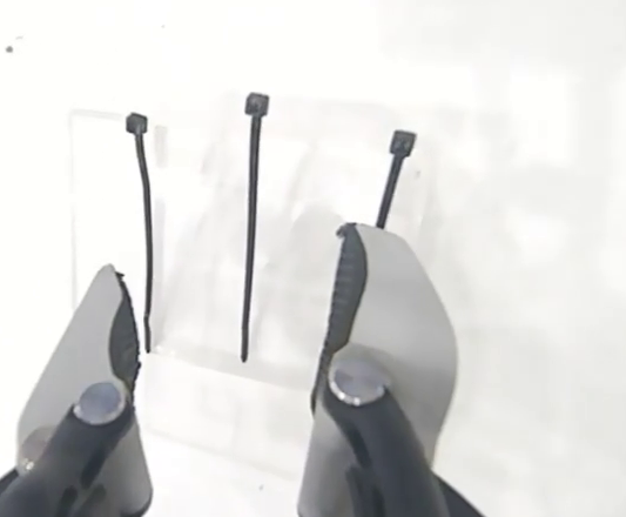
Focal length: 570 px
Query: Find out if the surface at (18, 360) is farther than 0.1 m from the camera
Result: Yes
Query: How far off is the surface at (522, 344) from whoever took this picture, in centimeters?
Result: 16.4 cm
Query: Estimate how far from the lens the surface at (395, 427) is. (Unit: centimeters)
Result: 7.2 cm
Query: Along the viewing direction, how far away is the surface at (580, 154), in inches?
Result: 5.8 in
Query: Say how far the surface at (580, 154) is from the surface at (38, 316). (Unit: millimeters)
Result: 194 mm
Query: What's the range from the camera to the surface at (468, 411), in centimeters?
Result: 17.2 cm
